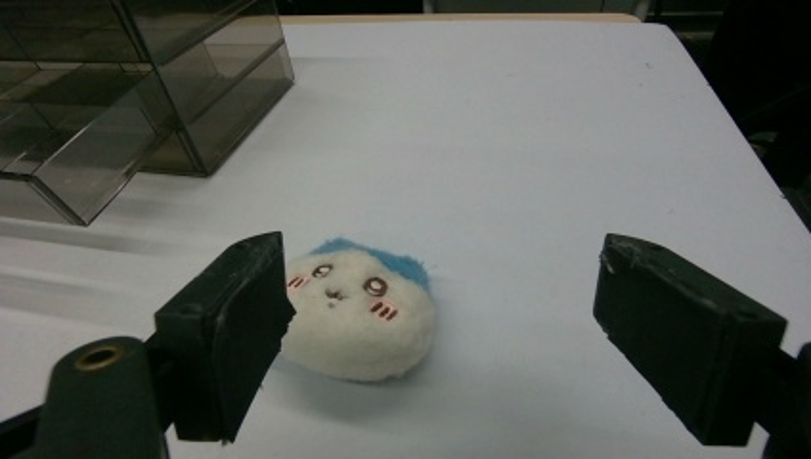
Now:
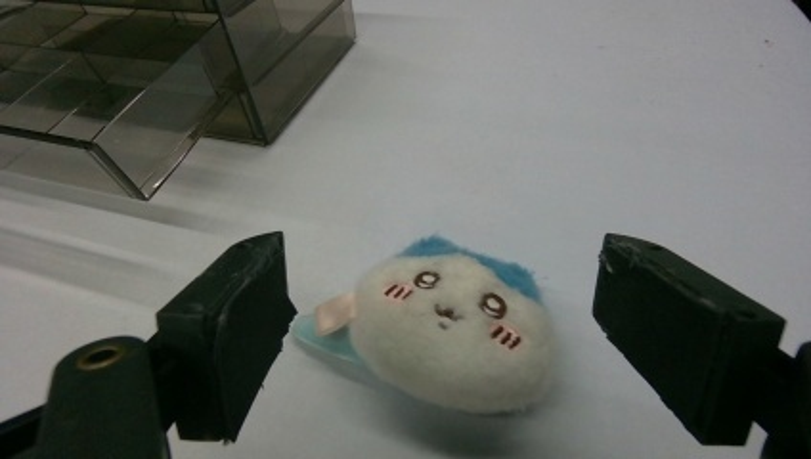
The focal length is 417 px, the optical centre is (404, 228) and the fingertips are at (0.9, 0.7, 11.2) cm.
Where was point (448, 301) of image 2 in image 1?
[337, 285]
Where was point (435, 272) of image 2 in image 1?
[329, 264]
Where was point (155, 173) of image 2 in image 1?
[96, 201]
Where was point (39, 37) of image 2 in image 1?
out of view
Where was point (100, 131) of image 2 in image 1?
[40, 165]
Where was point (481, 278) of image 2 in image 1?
[366, 265]
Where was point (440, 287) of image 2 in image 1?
[332, 275]
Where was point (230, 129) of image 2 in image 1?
[171, 164]
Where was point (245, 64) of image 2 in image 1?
[182, 105]
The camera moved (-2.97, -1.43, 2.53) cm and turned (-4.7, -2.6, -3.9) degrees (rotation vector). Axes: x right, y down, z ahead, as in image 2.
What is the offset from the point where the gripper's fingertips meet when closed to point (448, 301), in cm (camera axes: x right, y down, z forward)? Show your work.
In image 1: (337, 285)
Lens distortion: small
Corrected for the turn = (337, 285) rotated by (4.7, 2.6, 3.9) degrees = (354, 246)
Shift in x = 354 - 448 = -94 px
Pixels from centre = 354 - 404 = -50 px
Depth = (focal length * move right - pixels from centre * move ahead) / shift = (417 * (-2.97) - (-50) * 2.53) / (-94) = (-1238.49 - (-126.5)) / (-94) = -1111.99 / (-94) = 11.8 cm
Right of the camera = (x - centre x) * depth / focal length = (448 - 404) * 11.8 / 417 = 1.2 cm
Down from the camera = (y - centre y) * depth / focal length = (301 - 228) * 11.8 / 417 = 2.1 cm
From the fingertips = (right, down, depth) - fingertips = (1.2, 2.1, 11.8) - (0.9, 0.7, 11.2) = (0.3, 1.4, 0.6) cm
Would closing now pinch that exact spot? maybe
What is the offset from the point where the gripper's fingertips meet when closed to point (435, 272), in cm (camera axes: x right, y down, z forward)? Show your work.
In image 1: (329, 264)
Lens distortion: small
Corrected for the turn = (329, 264) rotated by (4.7, 2.6, 3.9) degrees = (348, 225)
Shift in x = 348 - 435 = -87 px
Pixels from centre = 348 - 404 = -56 px
Depth = (focal length * move right - pixels from centre * move ahead) / shift = (417 * (-2.97) - (-56) * 2.53) / (-87) = (-1238.49 - (-141.68)) / (-87) = -1096.81 / (-87) = 12.6 cm
Right of the camera = (x - centre x) * depth / focal length = (435 - 404) * 12.6 / 417 = 0.9 cm
Down from the camera = (y - centre y) * depth / focal length = (272 - 228) * 12.6 / 417 = 1.3 cm
From the fingertips = (right, down, depth) - fingertips = (0.9, 1.3, 12.6) - (0.9, 0.7, 11.2) = (0.0, 0.6, 1.4) cm
Would closing now pinch that exact spot? maybe
